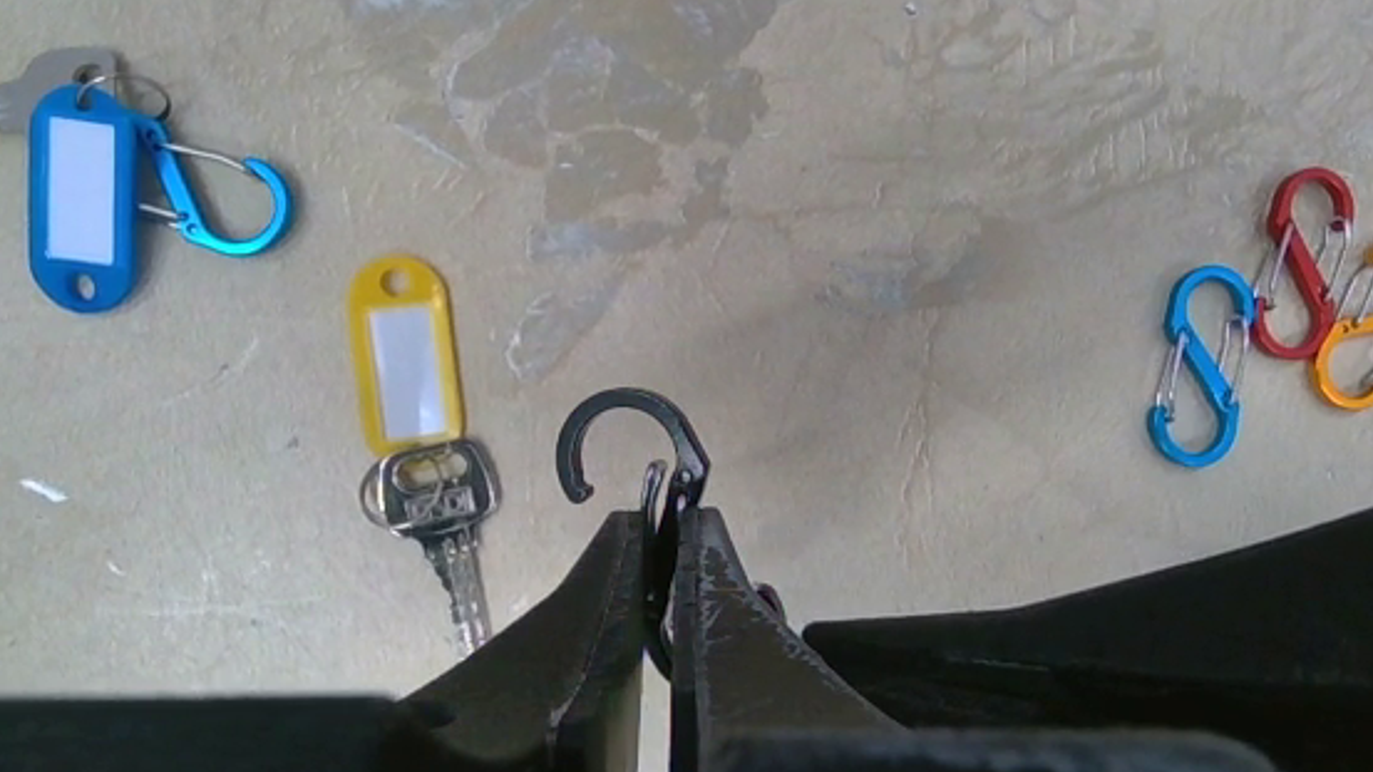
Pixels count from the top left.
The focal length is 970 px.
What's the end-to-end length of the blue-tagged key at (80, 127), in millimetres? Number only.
48
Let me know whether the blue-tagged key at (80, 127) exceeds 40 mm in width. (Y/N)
N
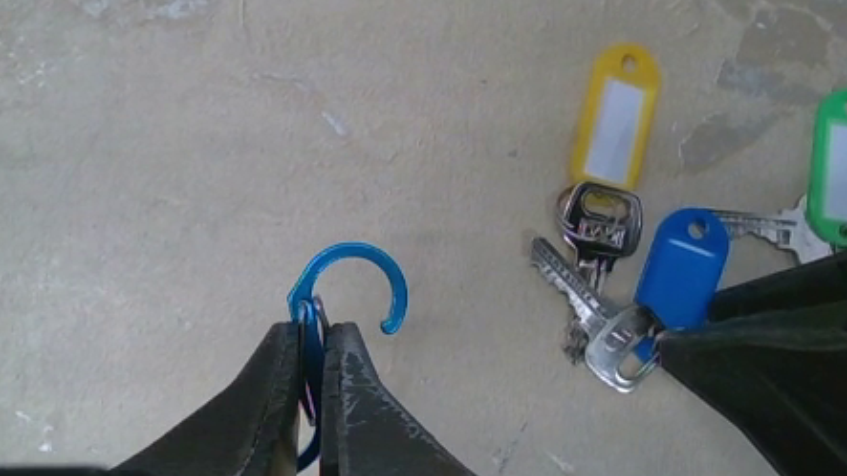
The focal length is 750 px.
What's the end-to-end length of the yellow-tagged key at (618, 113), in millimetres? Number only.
42
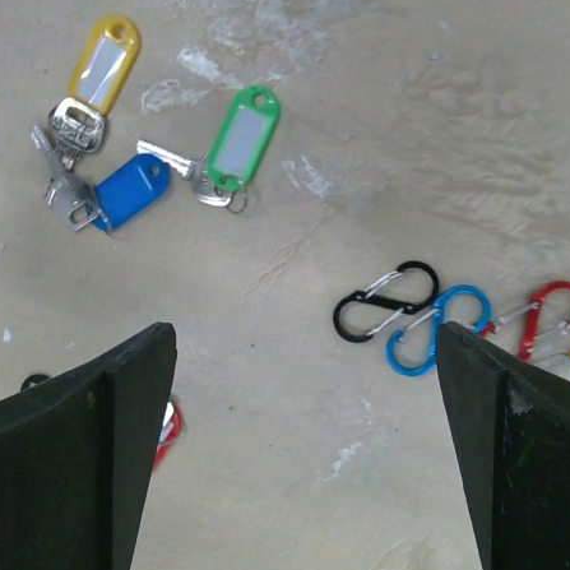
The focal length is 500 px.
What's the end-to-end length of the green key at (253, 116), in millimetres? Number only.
49
